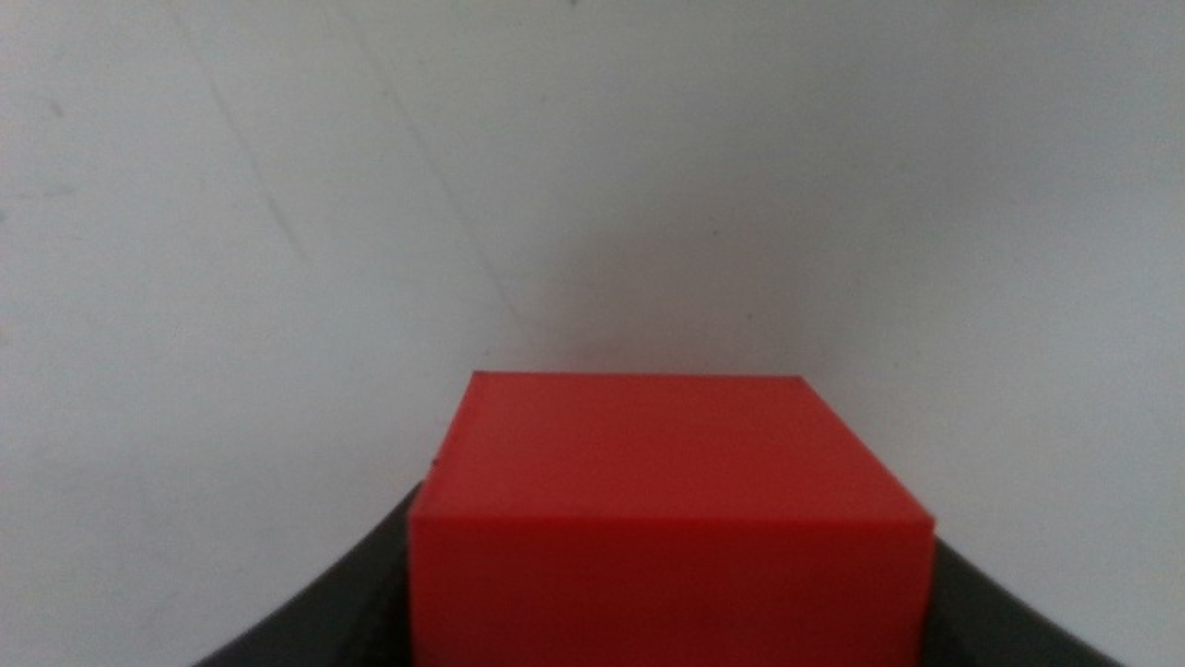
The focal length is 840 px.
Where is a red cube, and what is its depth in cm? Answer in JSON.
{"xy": [667, 517], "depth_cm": 8.4}
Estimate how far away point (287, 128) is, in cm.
13.4
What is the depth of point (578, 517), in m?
0.083
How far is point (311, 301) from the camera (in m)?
0.140
